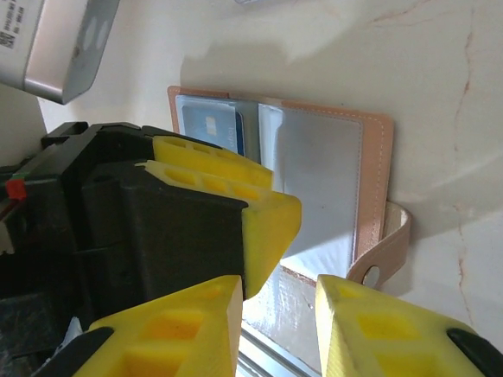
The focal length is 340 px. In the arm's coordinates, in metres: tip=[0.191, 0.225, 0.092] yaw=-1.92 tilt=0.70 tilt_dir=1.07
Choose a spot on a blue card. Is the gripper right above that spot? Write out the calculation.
Blue card: at (212, 126)
Where the gripper would land: (395, 196)
Offset right in the image ≈ -0.106 m
Offset up in the image ≈ 0.018 m
Image right, in the arm's axes = (cos(yaw), sin(yaw)) = (cos(-1.92), sin(-1.92)) = (-0.342, -0.940)
Image up, in the arm's axes = (-sin(yaw), cos(yaw)) = (0.940, -0.342)
Move = offset right * image right + offset up * image up = -0.106 * (-0.342, -0.940) + 0.018 * (0.940, -0.342) = (0.053, 0.093) m
New position = tip + move = (0.191, 0.225) + (0.053, 0.093) = (0.244, 0.318) m
Length of the move = sqrt(0.053^2 + 0.093^2) = 0.107 m
Lined up (within 0.02 m)? 0.107 >= 0.02, so no
